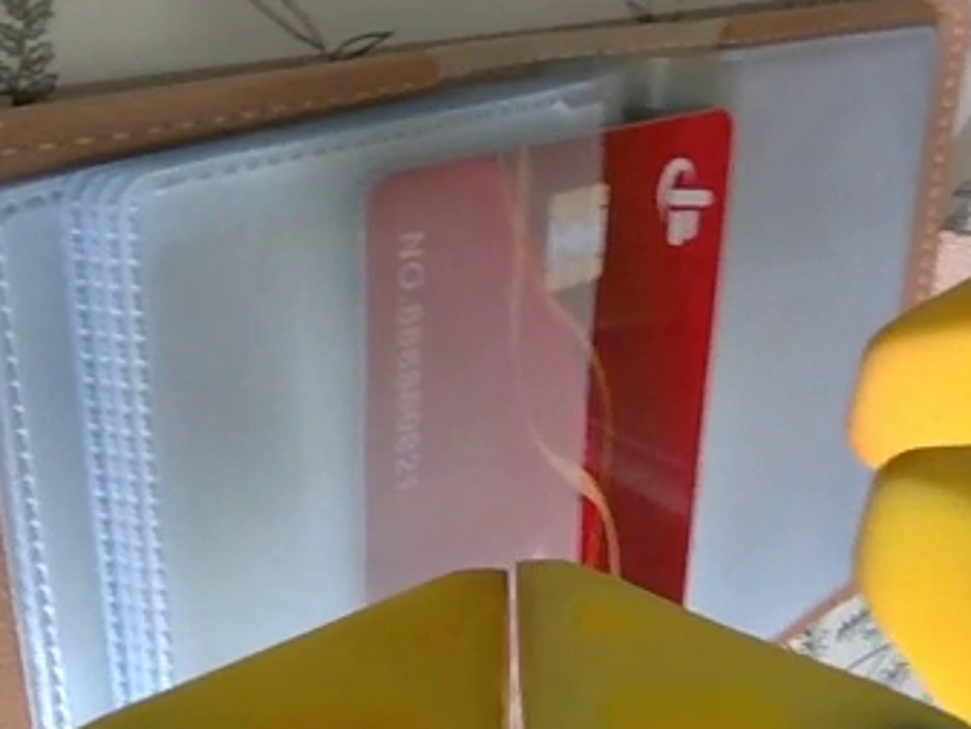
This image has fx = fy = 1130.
Prompt: What's the depth to the red credit card at (546,272)?
a: 247 millimeters
b: 115 millimeters
c: 54 millimeters
d: 25 millimeters
Response: b: 115 millimeters

Prompt: L/R offset to the red credit card at (546,272) from the tips?
Response: 3 millimeters right

